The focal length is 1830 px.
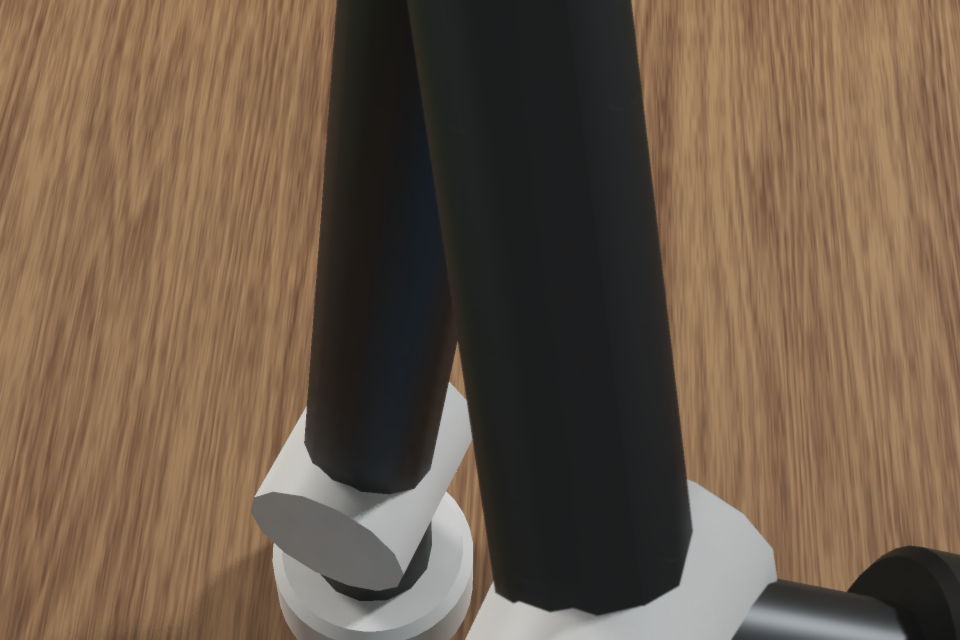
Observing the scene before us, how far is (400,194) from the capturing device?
0.469 m

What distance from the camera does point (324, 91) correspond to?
2.895 ft

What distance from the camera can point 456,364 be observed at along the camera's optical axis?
2.619ft

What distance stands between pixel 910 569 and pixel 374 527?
0.762ft

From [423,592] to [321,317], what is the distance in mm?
187

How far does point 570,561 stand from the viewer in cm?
38.4

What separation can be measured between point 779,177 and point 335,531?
0.327 metres

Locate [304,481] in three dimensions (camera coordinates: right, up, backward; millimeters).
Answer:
(-60, -55, -623)

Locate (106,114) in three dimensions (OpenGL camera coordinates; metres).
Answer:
(-0.178, 0.098, -0.873)

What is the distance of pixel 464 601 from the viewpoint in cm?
71.4

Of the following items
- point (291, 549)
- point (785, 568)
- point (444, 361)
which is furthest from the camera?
point (785, 568)

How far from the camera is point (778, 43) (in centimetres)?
90.3

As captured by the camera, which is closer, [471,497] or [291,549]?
[291,549]

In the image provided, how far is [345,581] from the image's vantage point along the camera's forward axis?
0.662 m

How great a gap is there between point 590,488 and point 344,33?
130mm

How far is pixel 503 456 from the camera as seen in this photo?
0.384 metres

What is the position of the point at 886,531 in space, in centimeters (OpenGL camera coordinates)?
(16.8, -8.7, -75.6)

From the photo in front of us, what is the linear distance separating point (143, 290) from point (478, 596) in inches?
8.28

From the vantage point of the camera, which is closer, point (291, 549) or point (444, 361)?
point (444, 361)

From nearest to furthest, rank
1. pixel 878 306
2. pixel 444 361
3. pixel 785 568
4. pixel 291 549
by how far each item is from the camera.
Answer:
1. pixel 444 361
2. pixel 291 549
3. pixel 785 568
4. pixel 878 306

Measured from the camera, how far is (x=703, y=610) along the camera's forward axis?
0.393m

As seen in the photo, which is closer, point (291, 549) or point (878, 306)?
point (291, 549)

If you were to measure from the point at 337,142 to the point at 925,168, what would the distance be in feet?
1.518
